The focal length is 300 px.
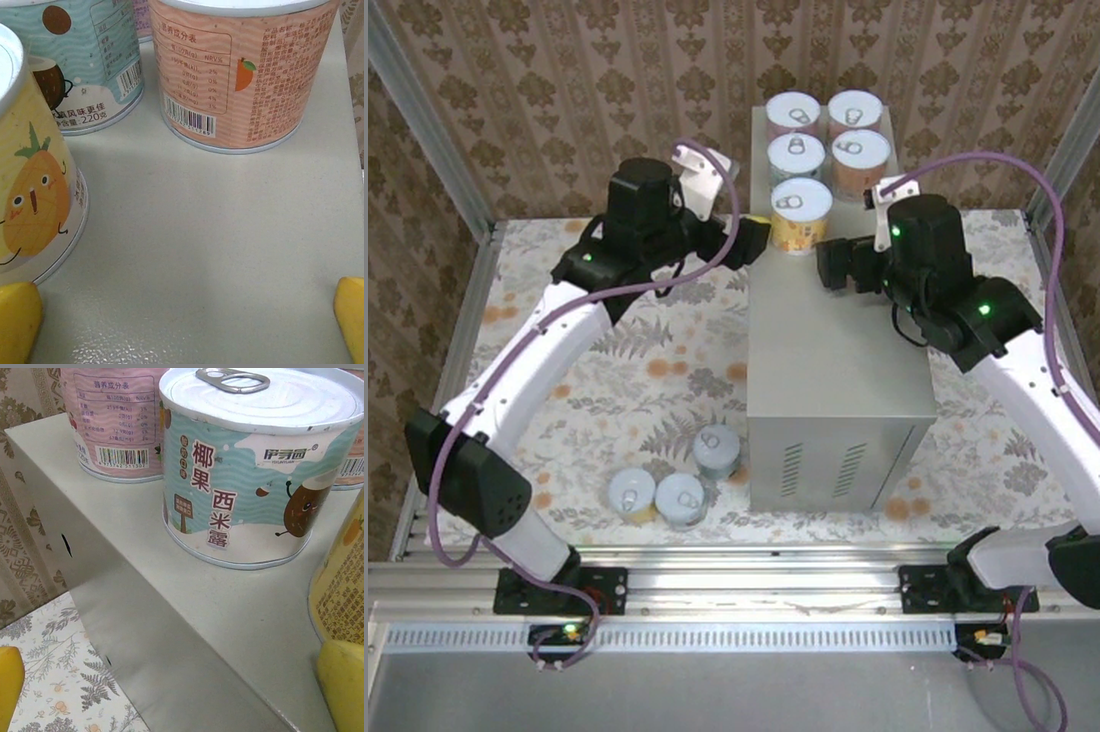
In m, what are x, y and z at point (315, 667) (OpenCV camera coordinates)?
(0.044, 0.038, 0.099)

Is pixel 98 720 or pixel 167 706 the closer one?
pixel 167 706

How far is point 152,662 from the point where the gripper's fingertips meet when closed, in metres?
0.101

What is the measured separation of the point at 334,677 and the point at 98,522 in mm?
116

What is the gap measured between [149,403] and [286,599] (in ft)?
0.359

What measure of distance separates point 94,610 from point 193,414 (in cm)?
21.8

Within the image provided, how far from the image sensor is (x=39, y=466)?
7.14 inches

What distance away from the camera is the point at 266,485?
0.100 meters

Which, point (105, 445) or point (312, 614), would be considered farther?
point (105, 445)

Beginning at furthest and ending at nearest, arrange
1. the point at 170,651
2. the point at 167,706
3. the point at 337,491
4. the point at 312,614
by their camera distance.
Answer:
the point at 167,706
the point at 337,491
the point at 170,651
the point at 312,614

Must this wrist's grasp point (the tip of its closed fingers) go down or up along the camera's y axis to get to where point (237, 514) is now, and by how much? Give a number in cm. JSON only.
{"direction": "up", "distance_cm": 4.7}

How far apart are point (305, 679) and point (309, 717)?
0.038 feet

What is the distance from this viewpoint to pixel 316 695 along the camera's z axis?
94 millimetres

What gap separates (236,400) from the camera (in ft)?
0.336

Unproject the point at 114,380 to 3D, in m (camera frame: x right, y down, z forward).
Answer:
(-0.031, -0.078, 0.133)

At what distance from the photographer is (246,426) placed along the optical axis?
87 mm

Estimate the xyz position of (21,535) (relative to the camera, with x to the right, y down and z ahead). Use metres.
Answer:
(-0.243, -0.021, 0.432)

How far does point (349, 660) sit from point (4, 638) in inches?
20.71

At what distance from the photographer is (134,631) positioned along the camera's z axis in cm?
18.3

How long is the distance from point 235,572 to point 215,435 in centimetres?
5.9

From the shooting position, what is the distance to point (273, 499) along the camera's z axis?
0.343ft

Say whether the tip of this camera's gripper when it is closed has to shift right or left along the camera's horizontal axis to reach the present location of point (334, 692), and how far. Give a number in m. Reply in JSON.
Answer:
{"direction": "right", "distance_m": 0.048}

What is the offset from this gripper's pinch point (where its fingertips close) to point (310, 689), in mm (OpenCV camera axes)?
(45, 10, 2)

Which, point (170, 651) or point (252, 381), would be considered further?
point (170, 651)

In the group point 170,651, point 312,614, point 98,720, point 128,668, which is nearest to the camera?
point 312,614

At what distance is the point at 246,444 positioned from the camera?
0.091 meters

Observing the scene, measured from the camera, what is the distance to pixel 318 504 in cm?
11.5
